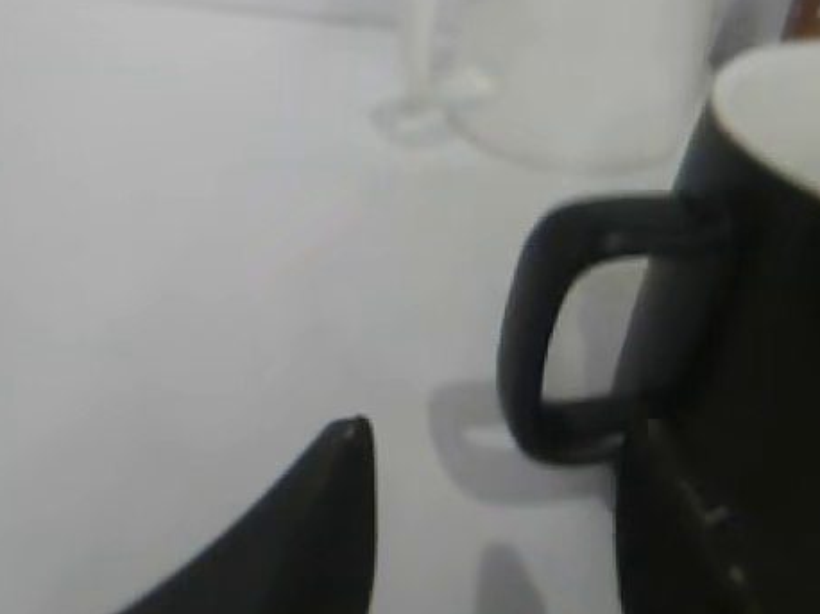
Q: Is a small rightward camera yaw a good way to centre the cup?
A: Yes.
Q: Which half of the photo, right or left, would you crop off to get rid of the cup?
A: Right.
